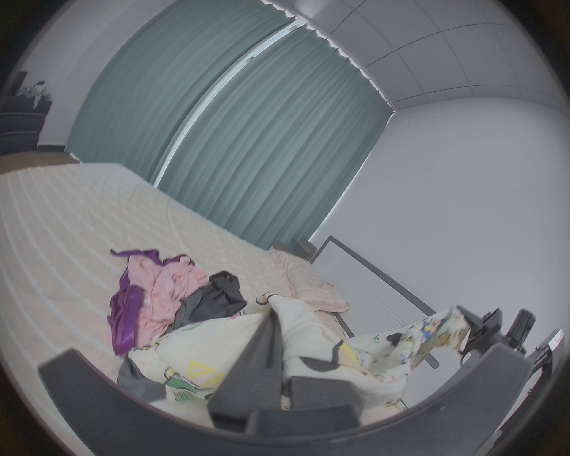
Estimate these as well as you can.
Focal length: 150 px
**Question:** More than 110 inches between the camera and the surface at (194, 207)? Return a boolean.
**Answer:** false

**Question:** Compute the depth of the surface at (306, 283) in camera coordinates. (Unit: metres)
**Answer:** 0.975

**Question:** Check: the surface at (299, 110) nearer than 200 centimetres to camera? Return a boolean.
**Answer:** true

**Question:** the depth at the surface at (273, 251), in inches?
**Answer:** 55.5

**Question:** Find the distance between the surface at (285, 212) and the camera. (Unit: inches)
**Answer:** 66.9

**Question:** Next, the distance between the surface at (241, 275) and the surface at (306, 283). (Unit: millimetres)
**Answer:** 440

